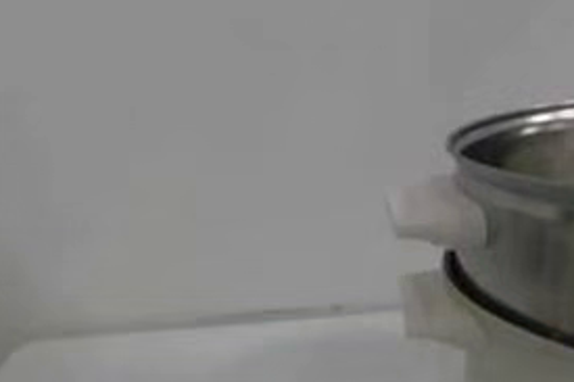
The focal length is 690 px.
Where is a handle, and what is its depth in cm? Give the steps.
Pixel: (437, 218)
Edges: (389, 211), (483, 211)
Size in the image = 483 - 389 = 94 px
Actual size ≈ 5.0 cm
Distance from the camera = focal length * actual size / size in the image = 690 * 5.0 / 94 = 36.7 cm
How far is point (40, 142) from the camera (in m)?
0.671
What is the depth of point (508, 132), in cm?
44.4
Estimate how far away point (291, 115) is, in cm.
65.6
